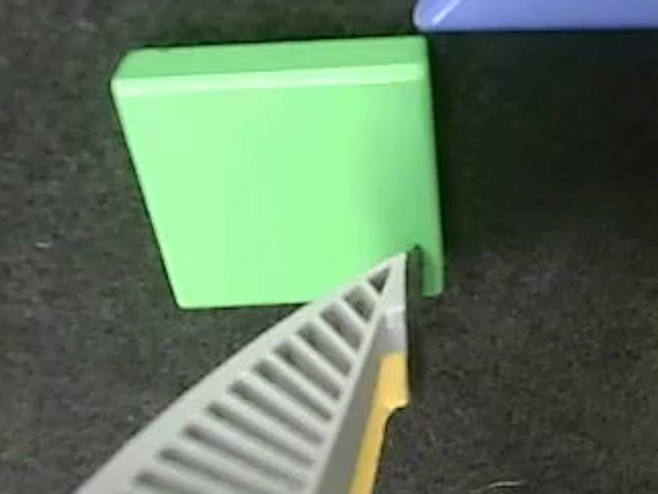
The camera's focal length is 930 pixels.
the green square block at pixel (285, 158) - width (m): 0.035
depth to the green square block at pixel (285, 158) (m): 0.109
